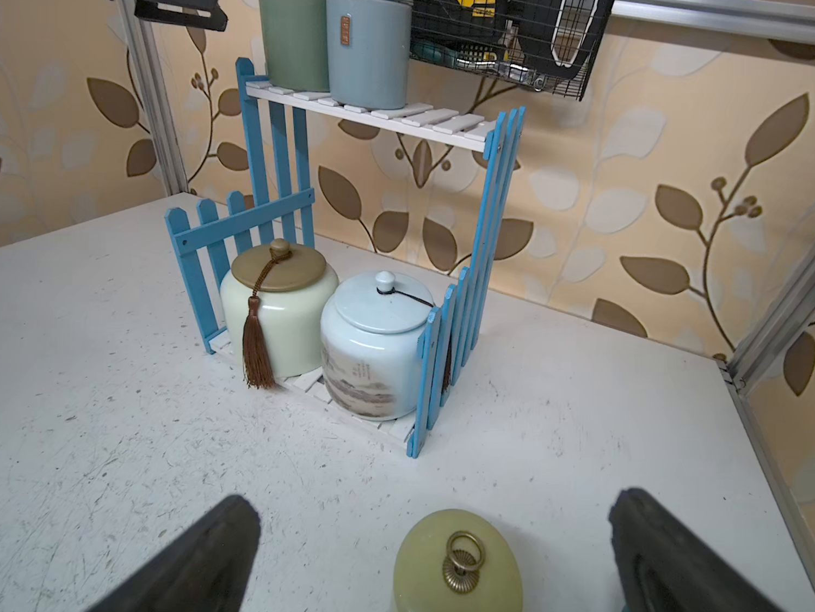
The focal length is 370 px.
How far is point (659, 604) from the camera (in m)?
0.077
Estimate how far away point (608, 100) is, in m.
0.512
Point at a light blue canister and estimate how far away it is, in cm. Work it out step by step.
Position in the image: (367, 14)
Endpoints: (327, 48), (408, 48)
Size in pixels = 408 - 327 = 81 px
Real size ≈ 7.4 cm
Depth = focal length × real size / size in pixels = 370 × 7.4 / 81 = 33.8 cm
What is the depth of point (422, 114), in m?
0.377
